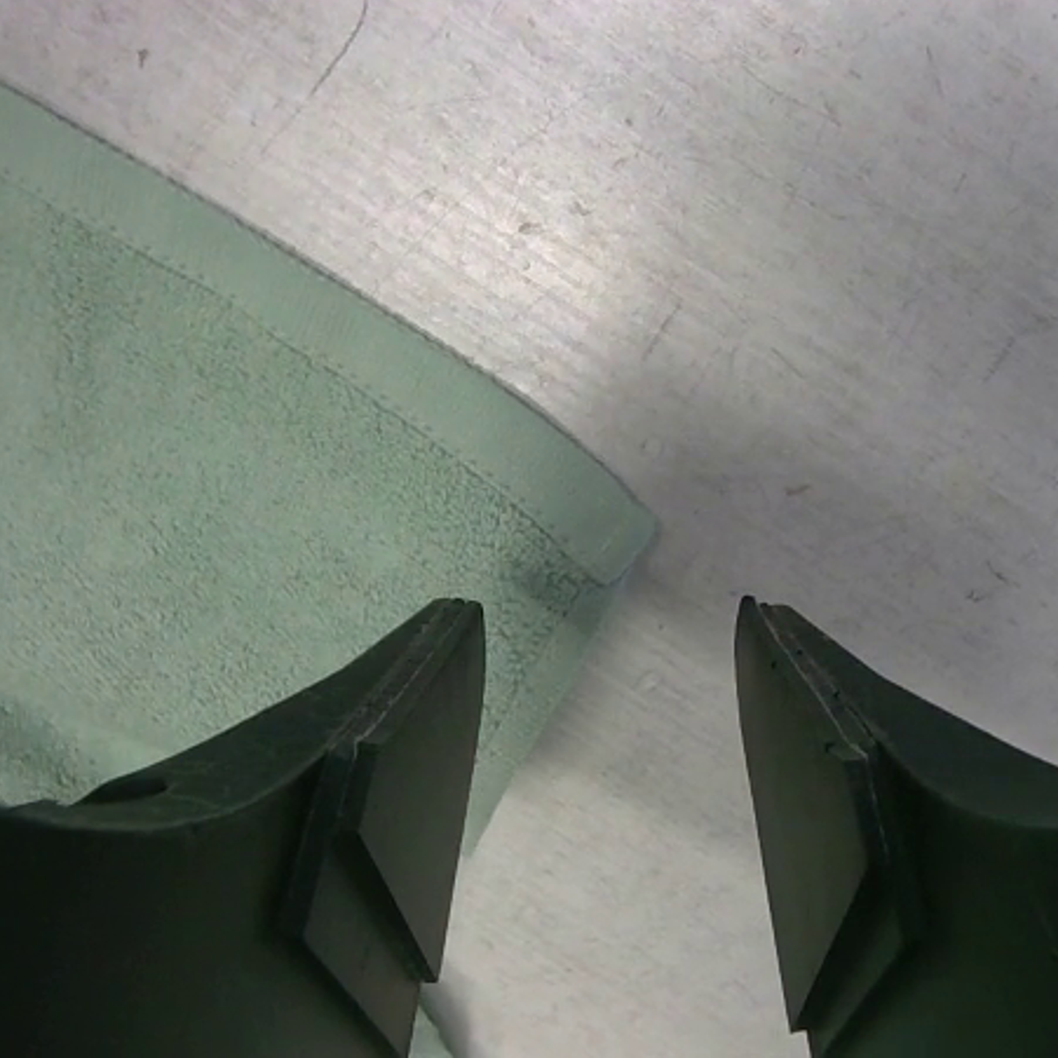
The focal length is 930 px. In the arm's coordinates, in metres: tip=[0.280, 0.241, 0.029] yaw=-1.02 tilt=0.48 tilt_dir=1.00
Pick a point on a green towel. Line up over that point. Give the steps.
Green towel: at (170, 472)
Where the gripper would land: (624, 537)
Offset right in the picture ~ -0.097 m
Offset up in the picture ~ 0.003 m
Picture right, in the arm's axes = (cos(yaw), sin(yaw)) = (cos(-1.02), sin(-1.02)) = (0.523, -0.852)
Picture up, in the arm's axes = (-sin(yaw), cos(yaw)) = (0.852, 0.523)
Move = offset right * picture right + offset up * picture up = -0.097 * (0.523, -0.852) + 0.003 * (0.852, 0.523) = (-0.048, 0.084) m
Goal = tip + move = (0.280, 0.241) + (-0.048, 0.084) = (0.232, 0.325) m
Length of the move = sqrt((-0.048)**2 + 0.084**2) = 0.097 m
Already lined up (within 0.02 m)? 0.097 >= 0.02, so no
